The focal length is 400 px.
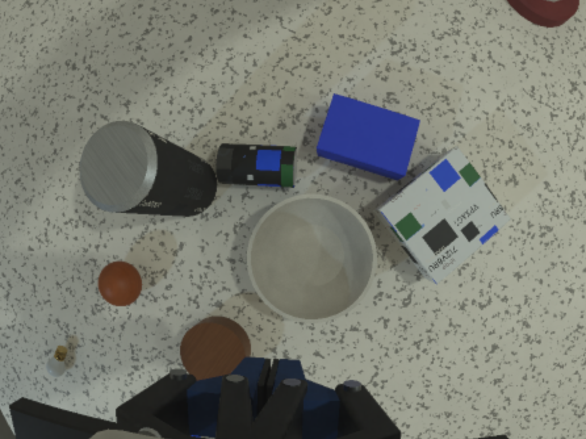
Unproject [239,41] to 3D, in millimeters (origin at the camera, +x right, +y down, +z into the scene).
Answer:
(-50, -162, 342)

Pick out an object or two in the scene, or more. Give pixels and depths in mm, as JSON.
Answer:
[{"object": "block", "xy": [368, 137], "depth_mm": 295}, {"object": "cylinder", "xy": [214, 347], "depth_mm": 316}, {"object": "ball", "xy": [120, 283], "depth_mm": 310}, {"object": "can", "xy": [143, 174], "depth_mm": 209}, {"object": "bulb", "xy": [57, 362], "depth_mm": 338}, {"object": "battery", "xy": [256, 164], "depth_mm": 306}]

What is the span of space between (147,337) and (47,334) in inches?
4.80

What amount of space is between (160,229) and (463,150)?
0.274 meters

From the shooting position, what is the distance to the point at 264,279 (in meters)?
0.314

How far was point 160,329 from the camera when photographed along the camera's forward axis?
1.133ft

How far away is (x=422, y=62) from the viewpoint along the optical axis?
32.8 centimetres

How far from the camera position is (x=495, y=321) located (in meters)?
0.320

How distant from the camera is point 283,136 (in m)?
0.338

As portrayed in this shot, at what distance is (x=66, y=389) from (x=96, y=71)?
0.329m

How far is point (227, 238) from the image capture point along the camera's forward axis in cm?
34.1

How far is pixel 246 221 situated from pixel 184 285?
0.080 metres

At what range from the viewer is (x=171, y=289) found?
0.345 metres

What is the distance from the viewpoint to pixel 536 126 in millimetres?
318

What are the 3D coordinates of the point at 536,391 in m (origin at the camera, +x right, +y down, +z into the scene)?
(0.231, 0.168, 0.315)
